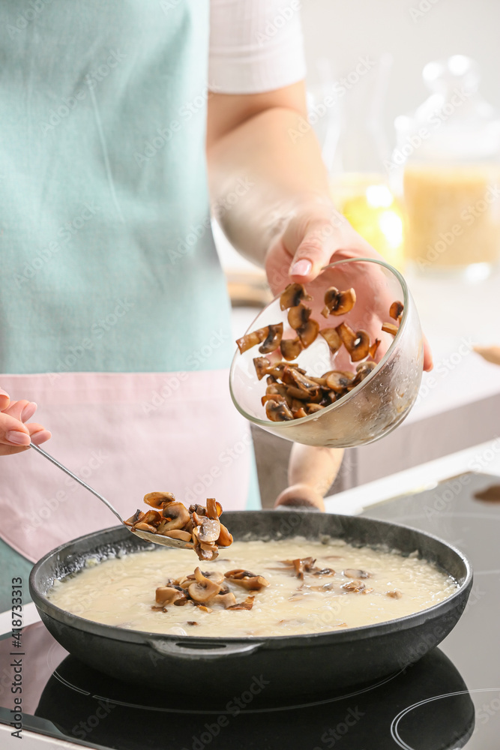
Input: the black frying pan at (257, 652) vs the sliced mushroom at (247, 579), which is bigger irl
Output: black frying pan
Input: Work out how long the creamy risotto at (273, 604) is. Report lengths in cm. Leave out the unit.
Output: 28.0
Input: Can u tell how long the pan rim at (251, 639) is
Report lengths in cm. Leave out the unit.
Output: 25.1
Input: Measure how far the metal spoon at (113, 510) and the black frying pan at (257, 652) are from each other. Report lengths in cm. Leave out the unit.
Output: 17.9
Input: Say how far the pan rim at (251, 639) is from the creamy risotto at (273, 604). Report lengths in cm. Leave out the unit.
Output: 13.0
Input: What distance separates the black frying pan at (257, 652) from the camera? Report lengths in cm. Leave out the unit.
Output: 76.7
